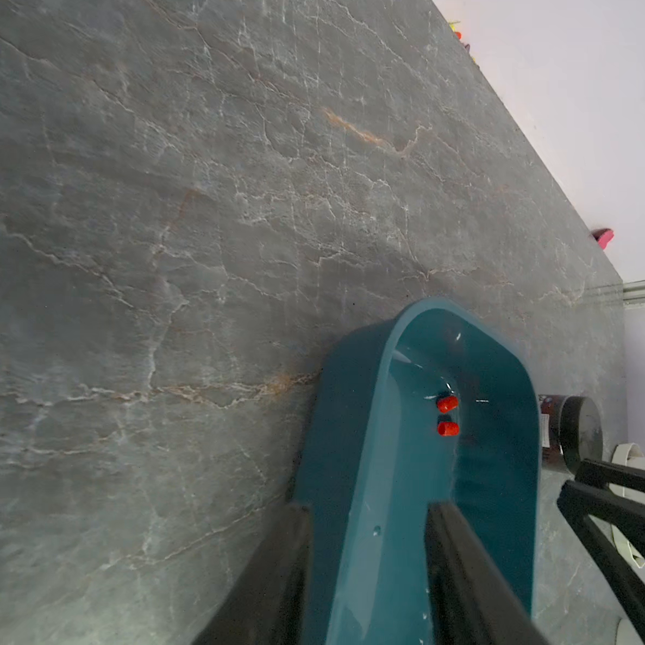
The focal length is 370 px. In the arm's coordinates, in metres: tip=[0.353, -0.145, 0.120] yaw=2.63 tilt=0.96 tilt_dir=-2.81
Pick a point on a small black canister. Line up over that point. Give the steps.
Small black canister: pixel (570, 417)
Going straight down, the gripper lands at: (206, 464)
Gap right in the image ≈ 0.303 m
Gap up in the image ≈ 0.007 m
Image right, in the arm's axes = (cos(yaw), sin(yaw)) = (cos(2.63), sin(2.63)) = (-0.872, 0.490)
Image up, in the arm's axes = (-sin(yaw), cos(yaw)) = (-0.490, -0.872)
Move = gap right × image right + gap up × image up = 0.303 × (-0.872, 0.490) + 0.007 × (-0.490, -0.872) = (-0.268, 0.142) m
Goal = tip + move = (0.353, -0.145) + (-0.268, 0.142) = (0.085, -0.003) m
Length of the move = √((-0.268)² + 0.142²) = 0.303 m
Already lined up (within 0.02 m)? 0.303 ≥ 0.02, so no
